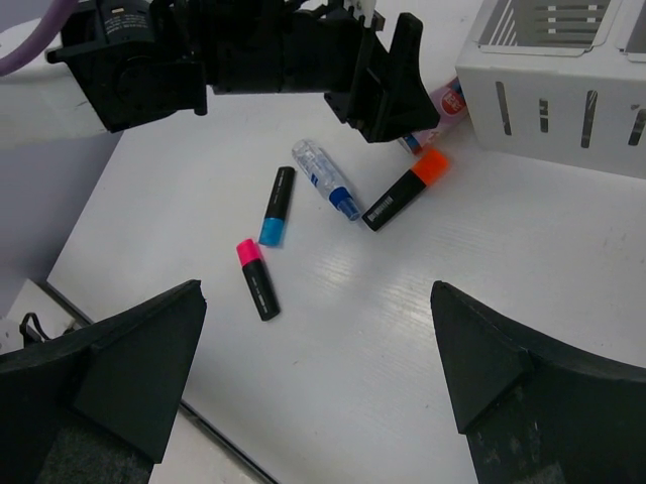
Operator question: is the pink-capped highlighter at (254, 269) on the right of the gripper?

No

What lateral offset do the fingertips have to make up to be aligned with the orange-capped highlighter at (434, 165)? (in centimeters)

For the fingers to line up with the orange-capped highlighter at (434, 165), the hand should shift 11.0cm right.

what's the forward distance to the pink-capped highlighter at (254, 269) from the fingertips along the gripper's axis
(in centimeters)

The forward offset of the pink-capped highlighter at (254, 269) from the gripper's fingertips along the gripper's axis is 19.5cm.

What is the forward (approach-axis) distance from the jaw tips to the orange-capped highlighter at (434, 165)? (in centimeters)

For the fingertips to be even with the orange-capped highlighter at (434, 165), the arm must advance 24.0cm.

